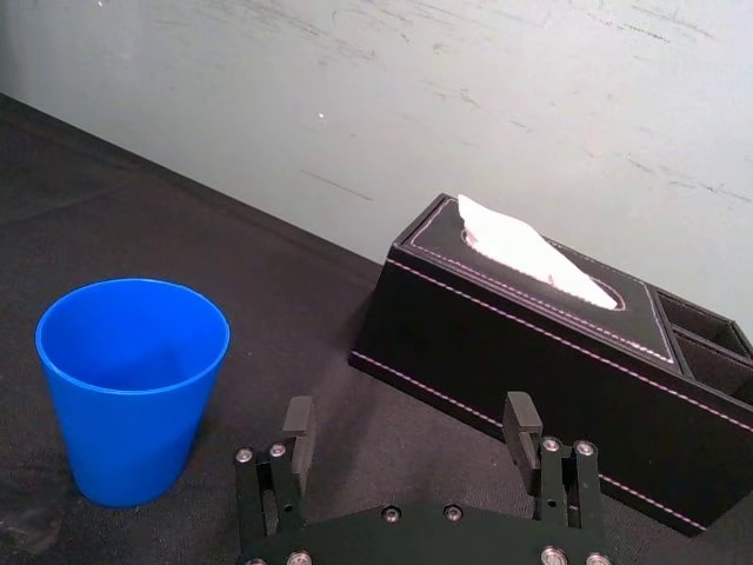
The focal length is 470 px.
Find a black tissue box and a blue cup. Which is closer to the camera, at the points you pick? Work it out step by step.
Black tissue box: at (647, 379), depth ≈ 24.5 cm
Blue cup: at (132, 350), depth ≈ 20.6 cm
Comparison: 20.6 < 24.5
Answer: blue cup
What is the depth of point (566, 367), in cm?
25.8
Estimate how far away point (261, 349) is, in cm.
30.0
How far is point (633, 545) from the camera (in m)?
0.262
